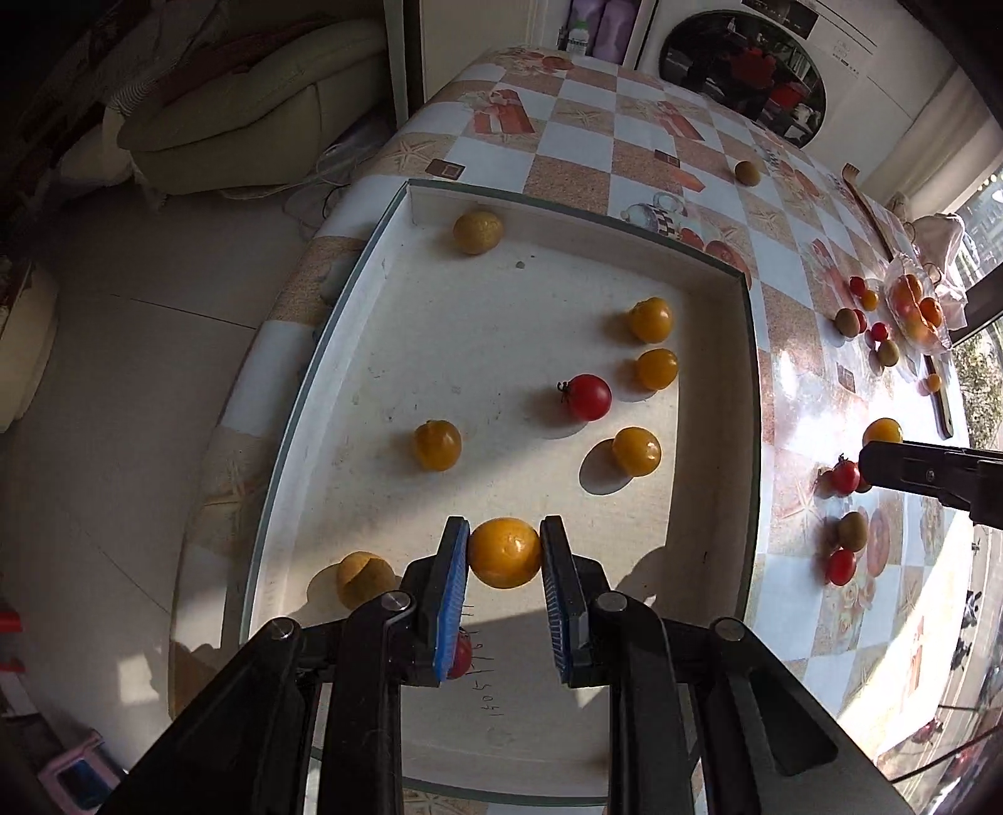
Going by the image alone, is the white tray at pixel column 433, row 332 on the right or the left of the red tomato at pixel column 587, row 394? Left
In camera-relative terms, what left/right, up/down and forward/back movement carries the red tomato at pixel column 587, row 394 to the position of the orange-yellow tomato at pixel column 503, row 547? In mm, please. 37 mm to the left, 48 mm down and 66 mm back
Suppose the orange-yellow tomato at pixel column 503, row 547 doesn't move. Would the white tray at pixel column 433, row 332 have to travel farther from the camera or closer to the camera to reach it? Closer
